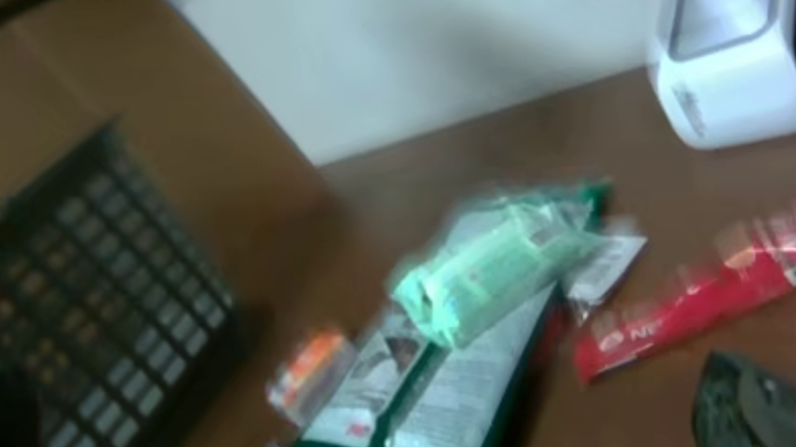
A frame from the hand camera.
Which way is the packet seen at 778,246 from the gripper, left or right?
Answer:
right
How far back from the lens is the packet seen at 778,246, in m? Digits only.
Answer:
0.34
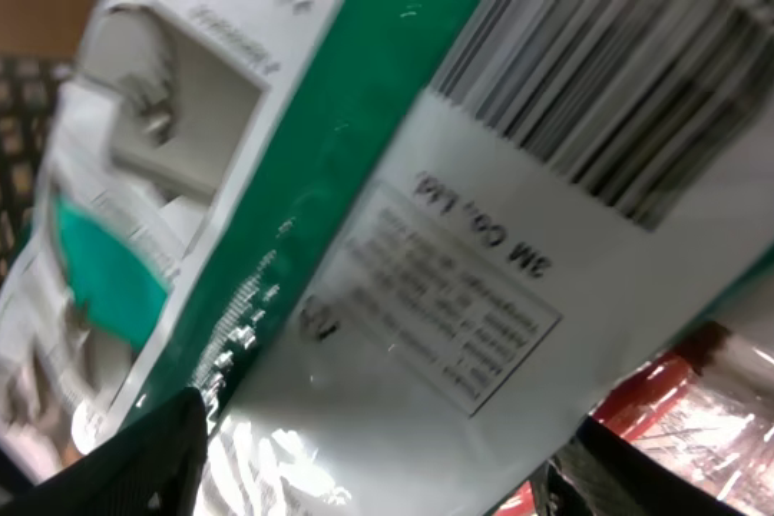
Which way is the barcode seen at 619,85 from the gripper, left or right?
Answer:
right
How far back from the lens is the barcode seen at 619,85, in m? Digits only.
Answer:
0.07
